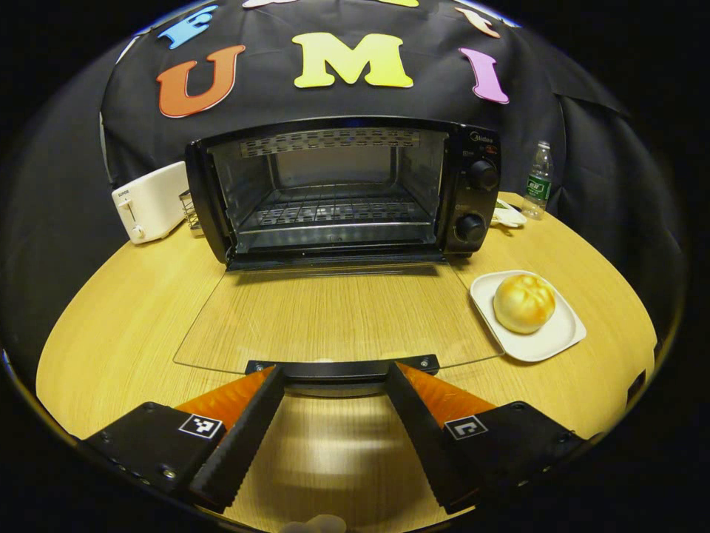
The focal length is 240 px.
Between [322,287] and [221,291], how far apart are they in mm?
127

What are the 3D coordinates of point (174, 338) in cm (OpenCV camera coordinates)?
(-19.3, 8.8, 18.8)

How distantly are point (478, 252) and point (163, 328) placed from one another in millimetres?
420

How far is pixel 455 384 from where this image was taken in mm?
153

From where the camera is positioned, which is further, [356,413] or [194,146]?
[194,146]

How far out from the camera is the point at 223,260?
10.38 inches

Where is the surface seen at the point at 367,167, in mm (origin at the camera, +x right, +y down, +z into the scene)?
(24, -197, 383)

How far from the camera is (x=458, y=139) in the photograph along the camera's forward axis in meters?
0.18

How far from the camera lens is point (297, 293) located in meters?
0.25

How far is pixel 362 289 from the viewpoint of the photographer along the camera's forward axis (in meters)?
0.25

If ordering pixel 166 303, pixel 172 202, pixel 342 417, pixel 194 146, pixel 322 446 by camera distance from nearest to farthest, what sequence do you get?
pixel 322 446 → pixel 342 417 → pixel 194 146 → pixel 166 303 → pixel 172 202

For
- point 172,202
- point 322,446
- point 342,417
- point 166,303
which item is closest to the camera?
point 322,446

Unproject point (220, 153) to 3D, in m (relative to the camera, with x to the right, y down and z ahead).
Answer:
(-0.142, -0.139, 0.195)

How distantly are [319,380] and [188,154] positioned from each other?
10.41 inches

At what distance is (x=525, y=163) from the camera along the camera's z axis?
0.60 m

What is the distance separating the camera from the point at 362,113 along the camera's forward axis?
50.1 centimetres

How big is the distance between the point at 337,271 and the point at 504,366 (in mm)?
214

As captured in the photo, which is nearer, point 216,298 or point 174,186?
point 216,298

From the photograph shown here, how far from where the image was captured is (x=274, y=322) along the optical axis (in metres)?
0.21

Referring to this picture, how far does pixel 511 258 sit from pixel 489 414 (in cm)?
29.1

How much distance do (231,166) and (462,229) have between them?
0.907 feet

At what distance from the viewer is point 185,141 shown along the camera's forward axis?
1.463ft

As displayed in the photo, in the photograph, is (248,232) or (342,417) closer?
(342,417)
